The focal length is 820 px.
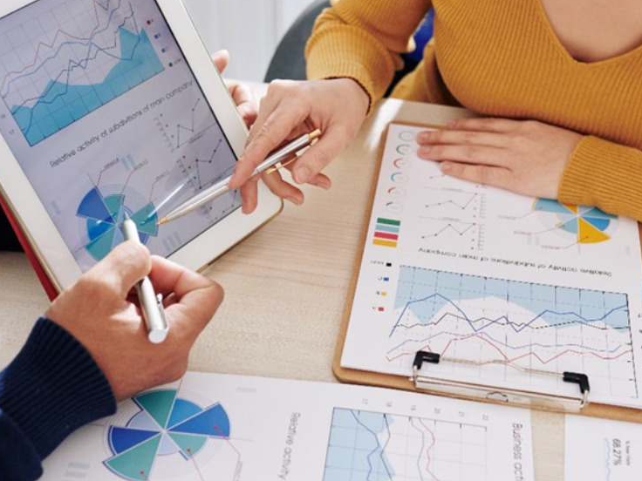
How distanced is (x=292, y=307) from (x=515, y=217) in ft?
0.88

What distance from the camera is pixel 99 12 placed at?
73cm

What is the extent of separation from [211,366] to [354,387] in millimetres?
128

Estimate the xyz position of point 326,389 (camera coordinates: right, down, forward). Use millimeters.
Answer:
(5, 129, 704)

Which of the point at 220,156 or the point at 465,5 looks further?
the point at 465,5

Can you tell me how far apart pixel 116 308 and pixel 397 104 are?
50 centimetres

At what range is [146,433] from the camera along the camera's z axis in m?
0.67

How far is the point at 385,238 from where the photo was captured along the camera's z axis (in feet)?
2.76

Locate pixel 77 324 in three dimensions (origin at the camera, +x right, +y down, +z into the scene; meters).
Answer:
(-0.19, 0.07, 0.66)

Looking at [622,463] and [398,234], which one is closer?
[622,463]

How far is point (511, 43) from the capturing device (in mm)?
970

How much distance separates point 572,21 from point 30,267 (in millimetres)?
660

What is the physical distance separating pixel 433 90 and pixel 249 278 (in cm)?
49

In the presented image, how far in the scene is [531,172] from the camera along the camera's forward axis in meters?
0.90

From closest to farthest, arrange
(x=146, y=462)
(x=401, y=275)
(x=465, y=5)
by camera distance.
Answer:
(x=146, y=462) < (x=401, y=275) < (x=465, y=5)

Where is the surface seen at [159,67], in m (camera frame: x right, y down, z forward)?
(-0.15, -0.16, 0.78)

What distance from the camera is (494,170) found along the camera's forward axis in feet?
2.97

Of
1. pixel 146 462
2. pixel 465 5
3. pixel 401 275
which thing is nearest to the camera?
pixel 146 462

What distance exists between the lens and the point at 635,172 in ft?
2.90

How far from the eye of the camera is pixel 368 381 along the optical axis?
28.0 inches

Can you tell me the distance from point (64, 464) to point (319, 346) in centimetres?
24

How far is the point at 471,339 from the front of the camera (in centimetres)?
74

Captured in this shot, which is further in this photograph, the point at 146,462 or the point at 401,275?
the point at 401,275
